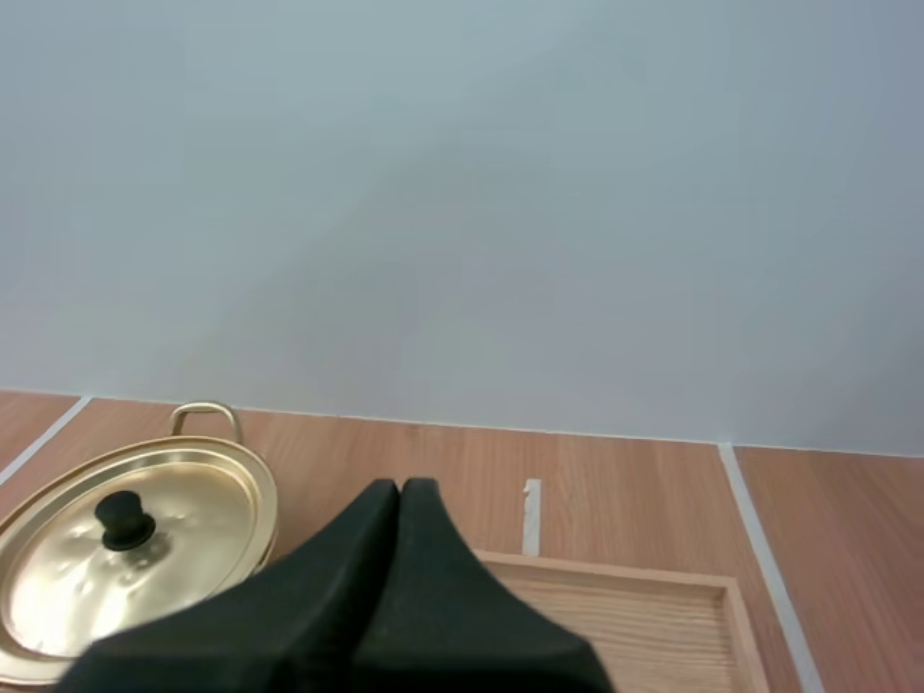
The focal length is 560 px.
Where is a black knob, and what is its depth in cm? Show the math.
Location: (126, 519)
Edge pixels: (115, 493), (134, 548)
Apparent size = √((134 − 115)² + (548 − 493)²) = 58 px
Real size ≈ 3.3 cm
Distance from the camera = focal length × real size / apparent size = 560 × 3.3 / 58 = 31.9 cm
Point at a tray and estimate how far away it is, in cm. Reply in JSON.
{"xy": [622, 573], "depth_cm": 35.5}
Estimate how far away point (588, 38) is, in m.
0.313
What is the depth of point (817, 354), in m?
0.423
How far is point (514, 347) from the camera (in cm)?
45.4
